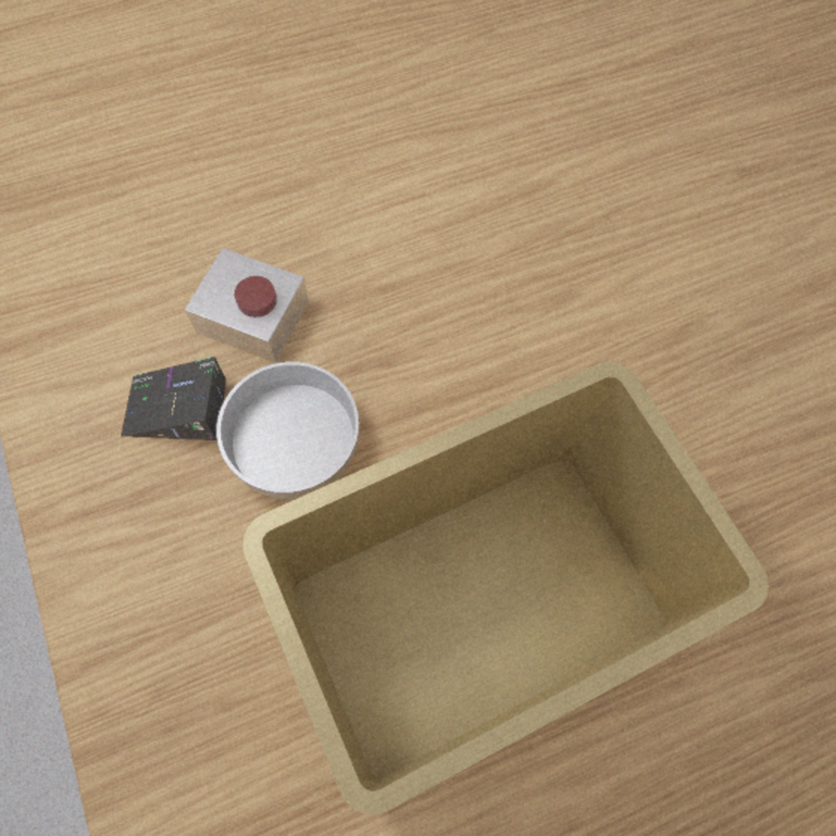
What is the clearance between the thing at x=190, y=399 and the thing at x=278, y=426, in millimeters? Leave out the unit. 6
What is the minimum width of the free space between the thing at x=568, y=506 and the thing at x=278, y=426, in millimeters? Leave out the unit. 36
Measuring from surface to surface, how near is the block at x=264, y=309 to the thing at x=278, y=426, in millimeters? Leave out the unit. 15
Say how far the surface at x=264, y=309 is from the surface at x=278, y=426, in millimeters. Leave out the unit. 76
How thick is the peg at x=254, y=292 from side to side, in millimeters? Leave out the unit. 26
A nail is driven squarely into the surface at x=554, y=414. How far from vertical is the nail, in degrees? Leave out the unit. 90
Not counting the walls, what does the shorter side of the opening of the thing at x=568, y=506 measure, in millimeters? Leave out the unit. 117
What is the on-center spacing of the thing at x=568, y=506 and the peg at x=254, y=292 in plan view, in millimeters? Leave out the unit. 240
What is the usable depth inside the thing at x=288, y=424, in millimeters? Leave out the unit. 24
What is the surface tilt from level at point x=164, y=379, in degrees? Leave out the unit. 28
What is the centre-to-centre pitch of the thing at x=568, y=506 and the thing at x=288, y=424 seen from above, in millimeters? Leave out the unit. 158
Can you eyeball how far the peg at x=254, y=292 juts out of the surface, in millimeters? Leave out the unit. 9
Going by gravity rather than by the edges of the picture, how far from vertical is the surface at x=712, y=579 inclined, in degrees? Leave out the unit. 0
